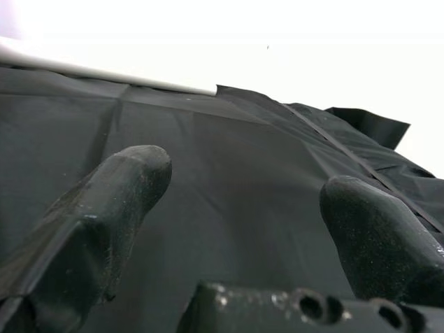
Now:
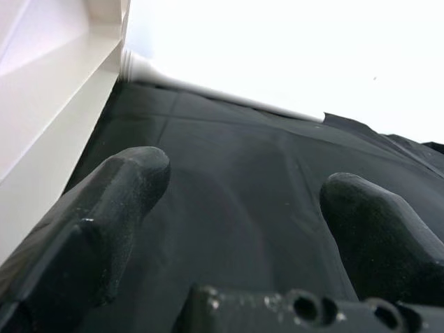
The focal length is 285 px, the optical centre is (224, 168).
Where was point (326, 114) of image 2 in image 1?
[219, 86]
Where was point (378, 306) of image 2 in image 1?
on the gripper
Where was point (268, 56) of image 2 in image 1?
[146, 31]
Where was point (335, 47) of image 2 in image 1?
[216, 17]
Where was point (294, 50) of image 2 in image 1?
[173, 22]
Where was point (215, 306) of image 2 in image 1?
on the gripper
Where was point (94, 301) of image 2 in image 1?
on the gripper
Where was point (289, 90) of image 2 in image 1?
[177, 66]
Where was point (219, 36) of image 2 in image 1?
[84, 12]
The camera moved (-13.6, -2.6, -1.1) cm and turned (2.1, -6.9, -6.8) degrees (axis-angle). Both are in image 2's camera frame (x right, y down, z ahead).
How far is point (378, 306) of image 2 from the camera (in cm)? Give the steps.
Same point in image 1: it moves with the camera, so can't triangulate
Depth by eye: about 5.3 cm
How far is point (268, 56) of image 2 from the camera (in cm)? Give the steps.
Same point in image 1: (146, 31)
Lens distortion: small
Without the rotation = (146, 31) rotated by (-2.1, 6.9, 6.8) degrees = (198, 40)
Parallax in x = 198 - 268 = -70 px
Pixels from centre = 198 - 224 = -26 px
Depth = (focal length * move right - pixels from centre * move ahead) / parallax = (285 * (-13.6) - (-26) * (-1.1)) / (-70) = (-3876 - 28.6) / (-70) = -3904.6 / (-70) = 55.8 cm
